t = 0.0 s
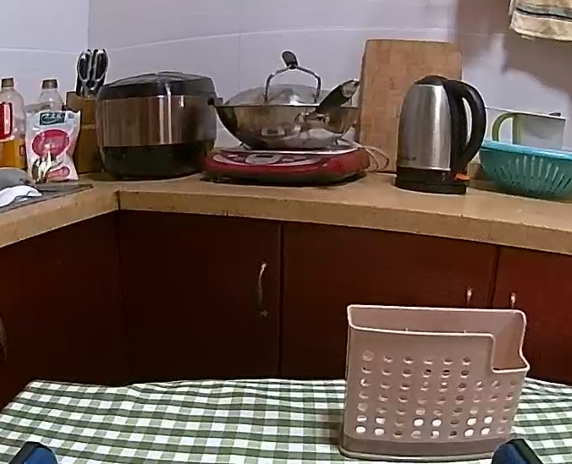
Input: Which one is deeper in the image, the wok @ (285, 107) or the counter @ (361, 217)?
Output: My answer is the wok.
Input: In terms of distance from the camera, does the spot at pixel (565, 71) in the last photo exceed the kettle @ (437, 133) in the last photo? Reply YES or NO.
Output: YES
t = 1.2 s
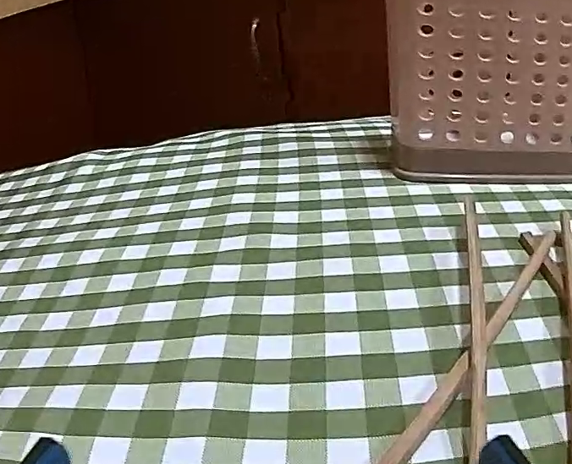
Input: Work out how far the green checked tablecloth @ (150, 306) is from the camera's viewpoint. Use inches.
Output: 9.9 inches from the camera.
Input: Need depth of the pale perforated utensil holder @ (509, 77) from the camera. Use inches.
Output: Depth: 12.2 inches.
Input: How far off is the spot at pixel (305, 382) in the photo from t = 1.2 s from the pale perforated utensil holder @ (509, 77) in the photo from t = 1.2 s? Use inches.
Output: Estimated: 9.5 inches.
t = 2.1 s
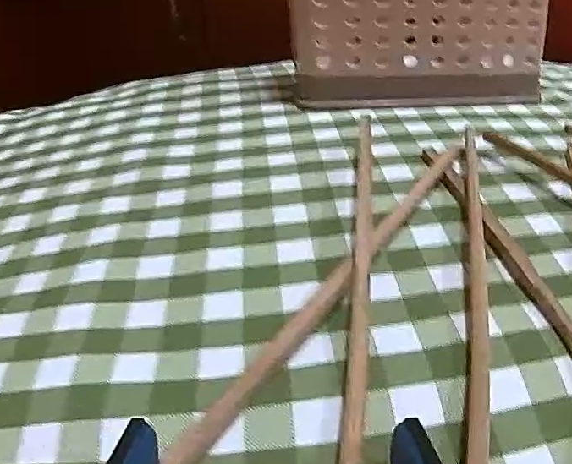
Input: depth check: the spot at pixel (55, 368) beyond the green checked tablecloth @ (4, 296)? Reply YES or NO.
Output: NO
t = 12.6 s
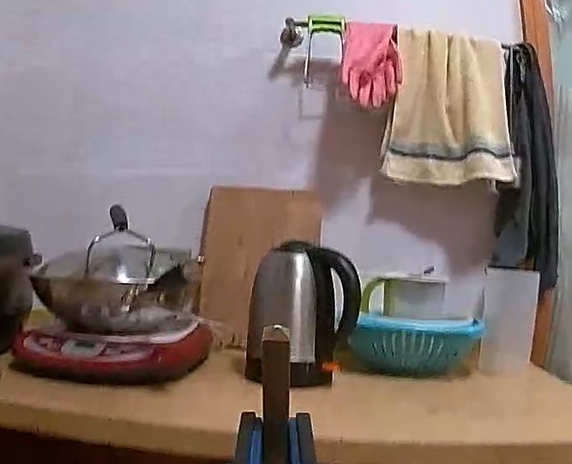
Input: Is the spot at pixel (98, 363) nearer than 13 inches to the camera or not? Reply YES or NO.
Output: NO
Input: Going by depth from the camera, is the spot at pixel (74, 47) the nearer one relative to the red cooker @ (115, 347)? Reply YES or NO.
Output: NO
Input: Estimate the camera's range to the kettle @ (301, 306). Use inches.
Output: Roughly 32.5 inches.
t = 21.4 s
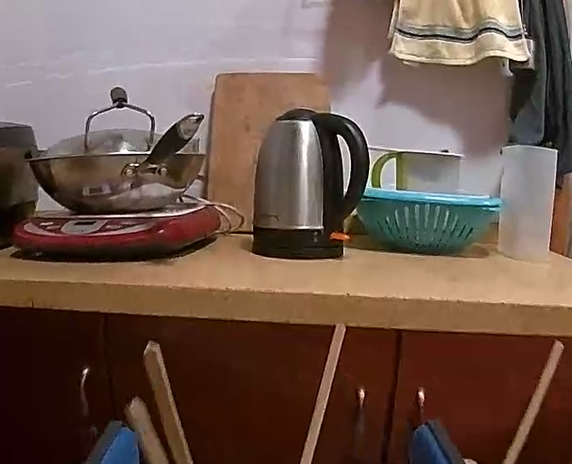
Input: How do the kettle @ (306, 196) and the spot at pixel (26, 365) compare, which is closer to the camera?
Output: That's the spot at pixel (26, 365).
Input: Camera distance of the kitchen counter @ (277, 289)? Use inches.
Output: Depth: 23.9 inches.
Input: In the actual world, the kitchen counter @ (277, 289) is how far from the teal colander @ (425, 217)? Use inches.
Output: About 14.6 inches, straight-line.
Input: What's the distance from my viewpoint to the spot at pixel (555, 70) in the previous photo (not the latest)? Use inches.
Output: The camera is 56.9 inches from the spot at pixel (555, 70) in the previous photo (not the latest).
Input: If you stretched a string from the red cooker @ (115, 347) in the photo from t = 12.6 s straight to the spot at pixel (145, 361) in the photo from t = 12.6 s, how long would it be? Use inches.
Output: Straight line: 2.4 inches.
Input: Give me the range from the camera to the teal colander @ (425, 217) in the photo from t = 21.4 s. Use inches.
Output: Around 34.1 inches.
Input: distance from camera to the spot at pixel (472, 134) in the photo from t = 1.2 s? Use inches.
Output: Somewhere near 13.0 inches.
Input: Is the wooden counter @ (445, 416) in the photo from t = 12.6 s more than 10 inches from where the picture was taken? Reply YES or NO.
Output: YES
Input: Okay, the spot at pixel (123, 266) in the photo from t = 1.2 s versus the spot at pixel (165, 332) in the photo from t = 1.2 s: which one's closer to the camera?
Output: Pretty sure it's the spot at pixel (165, 332) in the photo from t = 1.2 s.
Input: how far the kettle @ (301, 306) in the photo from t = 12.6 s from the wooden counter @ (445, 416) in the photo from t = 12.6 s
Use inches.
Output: Around 11.2 inches.
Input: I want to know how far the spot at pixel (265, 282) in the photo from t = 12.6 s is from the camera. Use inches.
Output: It's 33.5 inches away.
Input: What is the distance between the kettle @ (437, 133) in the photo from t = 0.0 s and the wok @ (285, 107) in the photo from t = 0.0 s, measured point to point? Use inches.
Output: I'd say 12.1 inches.
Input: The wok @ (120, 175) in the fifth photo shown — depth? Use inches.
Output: It's 31.4 inches away.
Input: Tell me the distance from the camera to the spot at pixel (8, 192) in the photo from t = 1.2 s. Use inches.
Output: Looks like 16.6 inches.
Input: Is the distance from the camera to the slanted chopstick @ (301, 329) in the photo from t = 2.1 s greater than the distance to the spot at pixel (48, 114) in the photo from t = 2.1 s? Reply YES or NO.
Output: NO
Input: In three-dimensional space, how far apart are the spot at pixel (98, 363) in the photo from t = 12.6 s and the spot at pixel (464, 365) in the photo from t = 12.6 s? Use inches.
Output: The distance is about 28.7 inches.
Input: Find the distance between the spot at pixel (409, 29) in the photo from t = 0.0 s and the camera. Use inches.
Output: The depth is 51.1 inches.
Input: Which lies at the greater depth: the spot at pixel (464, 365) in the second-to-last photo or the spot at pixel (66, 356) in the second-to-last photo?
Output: I'd go with the spot at pixel (464, 365) in the second-to-last photo.
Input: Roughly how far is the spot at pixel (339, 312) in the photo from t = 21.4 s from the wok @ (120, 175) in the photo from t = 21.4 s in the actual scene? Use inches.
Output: roughly 16.7 inches
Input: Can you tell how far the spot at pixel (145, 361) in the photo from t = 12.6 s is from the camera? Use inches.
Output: I'd estimate 29.7 inches.
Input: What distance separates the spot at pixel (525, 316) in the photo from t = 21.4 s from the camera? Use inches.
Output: Looks like 22.4 inches.
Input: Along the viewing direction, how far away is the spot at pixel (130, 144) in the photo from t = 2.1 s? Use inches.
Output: Maybe 12.7 inches.
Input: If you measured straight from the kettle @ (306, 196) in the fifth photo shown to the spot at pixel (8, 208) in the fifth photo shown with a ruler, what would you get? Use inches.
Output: About 21.3 inches.
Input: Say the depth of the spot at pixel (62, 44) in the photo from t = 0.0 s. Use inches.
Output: About 60.3 inches from the camera.
